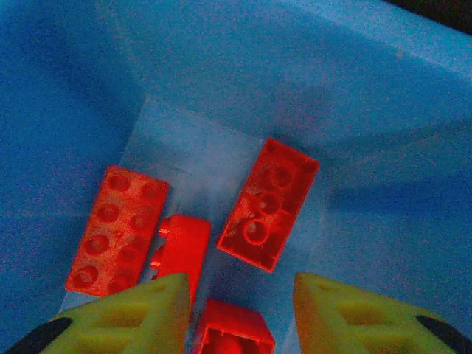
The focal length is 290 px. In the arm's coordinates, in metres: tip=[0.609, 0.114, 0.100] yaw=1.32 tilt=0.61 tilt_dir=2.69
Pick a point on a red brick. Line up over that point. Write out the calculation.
Red brick: pixel (232, 332)
Going straight down, the gripper lands at: (223, 258)
Gap right in the picture ≈ 0.001 m
Gap up in the picture ≈ -0.027 m
Picture right, in the arm's axes = (cos(yaw), sin(yaw)) = (cos(1.32), sin(1.32)) = (0.248, 0.969)
Picture up, in the arm's axes = (-sin(yaw), cos(yaw)) = (-0.969, 0.248)
Move = gap right × picture right + gap up × picture up = 0.001 × (0.248, 0.969) + (-0.027) × (-0.969, 0.248) = (0.026, -0.006) m
Target = tip + move = (0.609, 0.114) + (0.026, -0.006) = (0.635, 0.108) m
Length of the move = √(0.026² + (-0.006)²) = 0.027 m
Lined up to begin with (within 0.02 m)? 0.027 ≥ 0.02, so no
